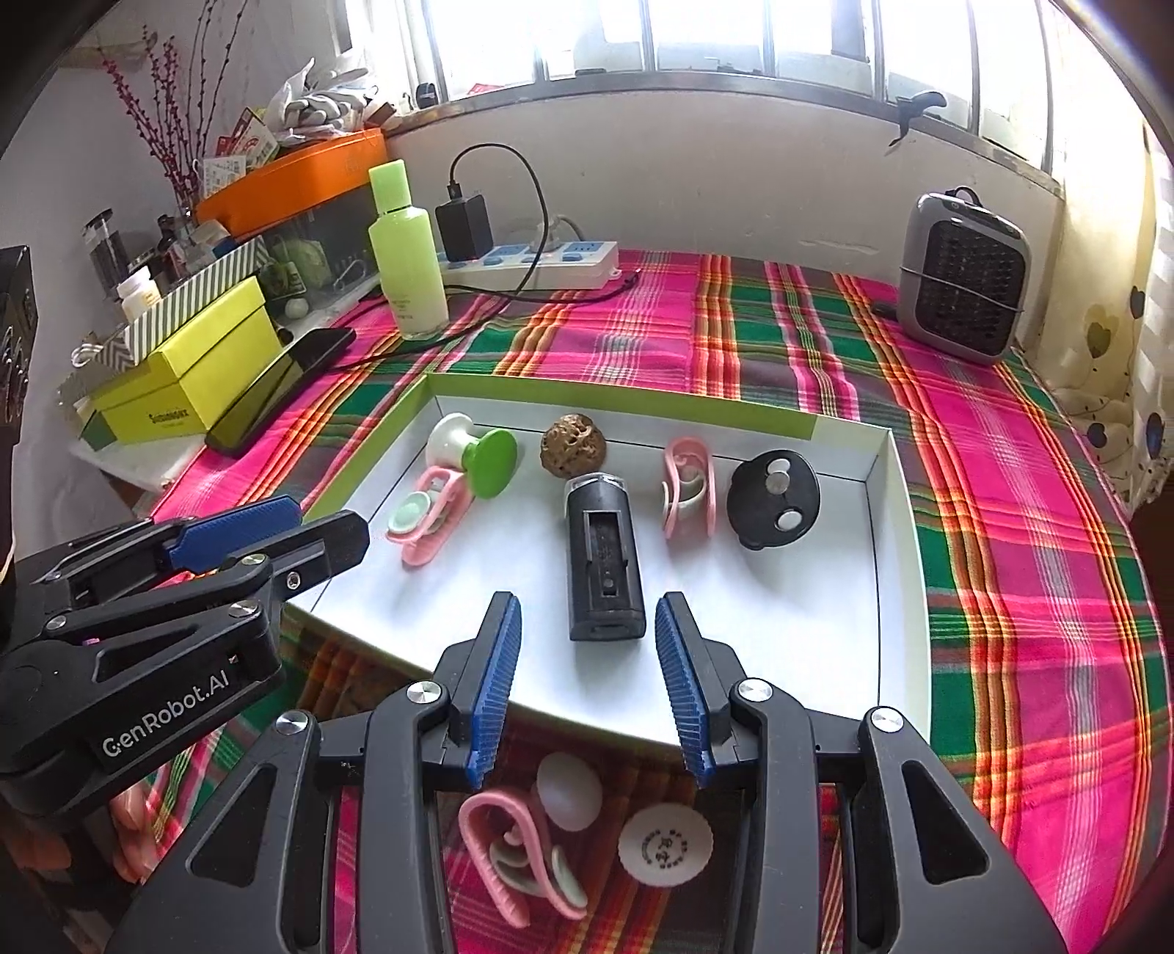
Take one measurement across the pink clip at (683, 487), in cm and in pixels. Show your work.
Actual size ~ 2.3 cm
Opposite edges: (662, 488), (715, 486)
Size in pixels = sqrt((715 - 662)**2 + (488 - 486)**2) = 53 px
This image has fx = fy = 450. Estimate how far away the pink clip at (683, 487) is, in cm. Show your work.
Depth = focal length * actual size / size in pixels = 450 * 2.3 / 53 = 19.5 cm
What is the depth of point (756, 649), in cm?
15.1
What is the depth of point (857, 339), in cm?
29.5
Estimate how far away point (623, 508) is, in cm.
17.7
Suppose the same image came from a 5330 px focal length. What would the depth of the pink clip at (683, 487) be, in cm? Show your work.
Depth = focal length * actual size / size in pixels = 5330 * 2.3 / 53 = 231.3 cm
